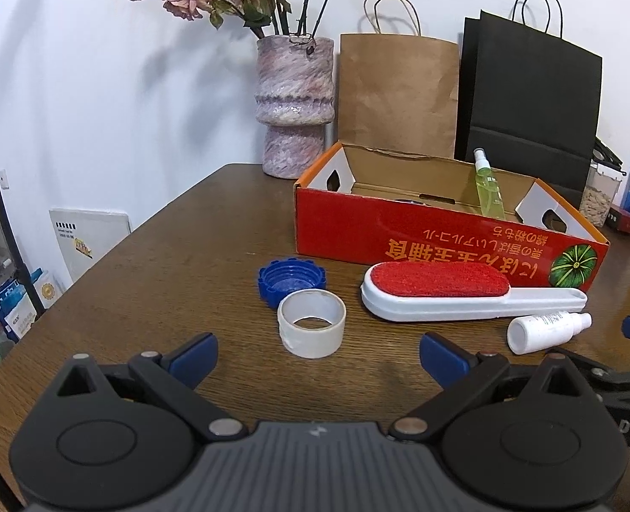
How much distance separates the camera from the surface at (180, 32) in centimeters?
around 50.7 centimeters
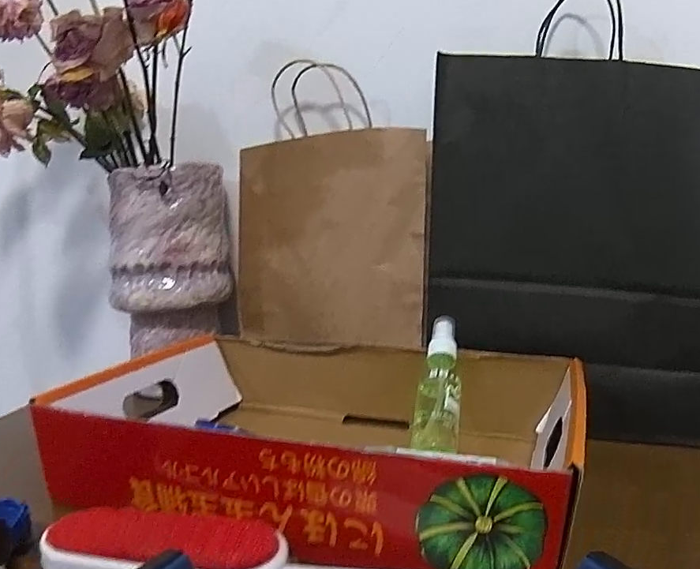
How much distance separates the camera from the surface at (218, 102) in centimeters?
around 66.3 centimeters
